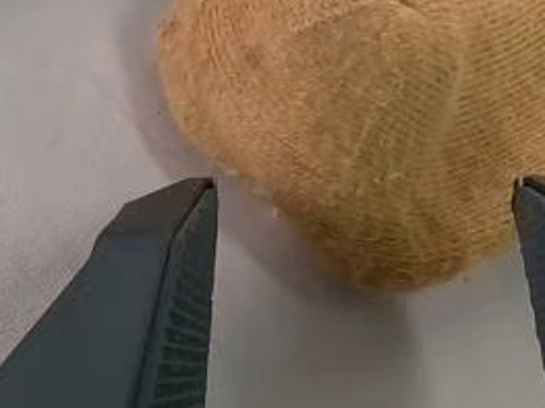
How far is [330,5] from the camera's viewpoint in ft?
0.353

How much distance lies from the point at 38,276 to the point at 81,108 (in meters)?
0.027

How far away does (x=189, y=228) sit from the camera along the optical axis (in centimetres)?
9.9

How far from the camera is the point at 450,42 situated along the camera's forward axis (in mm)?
113

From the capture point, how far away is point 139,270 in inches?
3.47

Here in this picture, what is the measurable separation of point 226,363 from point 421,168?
3.8 centimetres

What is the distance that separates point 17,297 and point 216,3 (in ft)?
0.178

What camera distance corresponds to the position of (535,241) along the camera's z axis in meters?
0.107

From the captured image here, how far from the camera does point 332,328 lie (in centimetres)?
11.0

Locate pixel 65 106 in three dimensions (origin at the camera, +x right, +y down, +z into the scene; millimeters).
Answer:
(-30, -14, 117)

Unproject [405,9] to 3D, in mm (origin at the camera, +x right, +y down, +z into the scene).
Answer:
(18, -26, 109)

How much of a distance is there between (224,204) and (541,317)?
4.5 centimetres

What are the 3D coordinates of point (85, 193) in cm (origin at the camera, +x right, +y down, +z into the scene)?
(-2.5, -0.1, 11.1)

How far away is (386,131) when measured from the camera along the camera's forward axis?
0.108 meters

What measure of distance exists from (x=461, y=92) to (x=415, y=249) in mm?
25

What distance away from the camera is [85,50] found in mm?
123

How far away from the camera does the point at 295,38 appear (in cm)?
10.9
